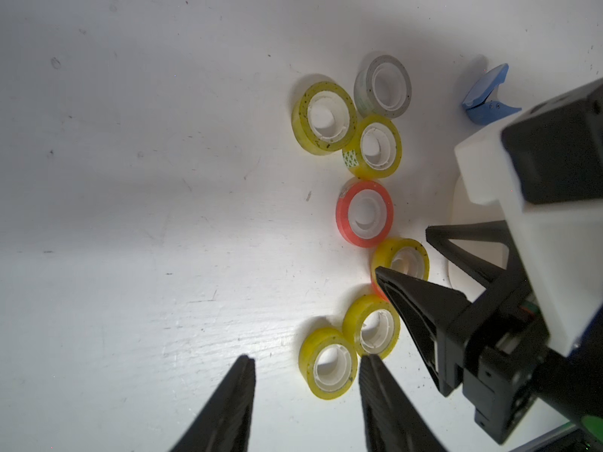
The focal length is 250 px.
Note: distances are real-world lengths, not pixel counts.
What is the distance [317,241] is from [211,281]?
0.084 meters

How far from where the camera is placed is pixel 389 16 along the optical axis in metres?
0.220

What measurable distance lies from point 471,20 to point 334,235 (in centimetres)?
25.8

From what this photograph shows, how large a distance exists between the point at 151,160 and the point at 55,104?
53 millimetres

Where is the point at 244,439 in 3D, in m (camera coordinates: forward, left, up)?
(0.085, 0.019, -0.065)

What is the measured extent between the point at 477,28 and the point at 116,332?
408 mm

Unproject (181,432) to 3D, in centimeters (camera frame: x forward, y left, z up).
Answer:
(18.0, 8.2, -13.4)

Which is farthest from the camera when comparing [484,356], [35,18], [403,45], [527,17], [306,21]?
[527,17]

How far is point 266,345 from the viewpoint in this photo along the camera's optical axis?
19.8 centimetres

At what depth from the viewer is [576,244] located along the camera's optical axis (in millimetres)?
84

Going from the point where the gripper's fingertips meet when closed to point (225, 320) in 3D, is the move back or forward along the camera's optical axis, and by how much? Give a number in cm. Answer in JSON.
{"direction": "forward", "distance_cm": 9.1}

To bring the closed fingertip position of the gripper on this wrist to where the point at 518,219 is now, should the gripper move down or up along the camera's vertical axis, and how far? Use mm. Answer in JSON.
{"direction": "up", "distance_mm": 51}

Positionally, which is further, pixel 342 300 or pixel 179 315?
pixel 342 300

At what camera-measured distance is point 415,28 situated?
0.757ft

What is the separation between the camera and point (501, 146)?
0.080 m

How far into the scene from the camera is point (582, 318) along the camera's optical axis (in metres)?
0.092

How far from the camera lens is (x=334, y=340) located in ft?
0.656

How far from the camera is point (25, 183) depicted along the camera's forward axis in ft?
0.477

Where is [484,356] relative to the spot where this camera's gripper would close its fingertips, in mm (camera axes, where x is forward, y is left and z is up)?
(13, -76, -4)

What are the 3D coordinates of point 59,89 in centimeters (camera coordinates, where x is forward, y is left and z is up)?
(14.8, 13.7, 7.3)

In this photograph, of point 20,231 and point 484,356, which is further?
point 20,231

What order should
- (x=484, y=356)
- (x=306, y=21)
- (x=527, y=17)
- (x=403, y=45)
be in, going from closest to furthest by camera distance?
(x=484, y=356), (x=306, y=21), (x=403, y=45), (x=527, y=17)

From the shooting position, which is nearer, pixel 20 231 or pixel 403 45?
pixel 20 231

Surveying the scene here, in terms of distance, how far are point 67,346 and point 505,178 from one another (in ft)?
0.768

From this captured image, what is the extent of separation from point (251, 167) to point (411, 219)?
0.157 metres

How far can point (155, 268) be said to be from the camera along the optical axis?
16.9cm

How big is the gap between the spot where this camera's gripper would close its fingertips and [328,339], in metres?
0.110
